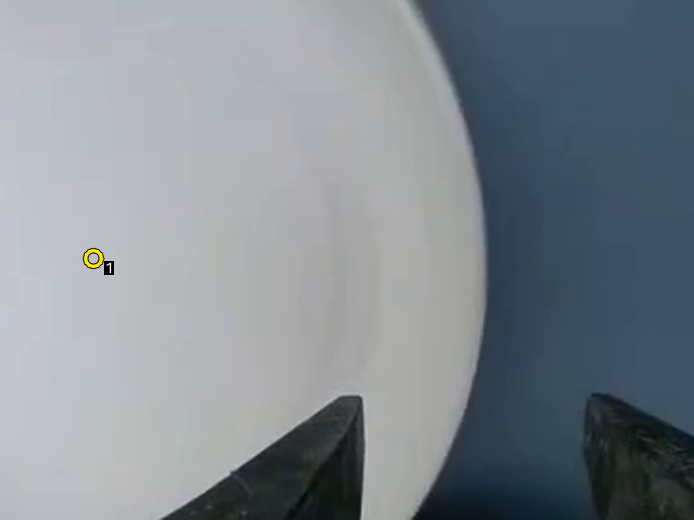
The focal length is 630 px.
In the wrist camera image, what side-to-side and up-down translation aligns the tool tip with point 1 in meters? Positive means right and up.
[-0.088, 0.019]

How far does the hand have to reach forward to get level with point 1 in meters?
0.044

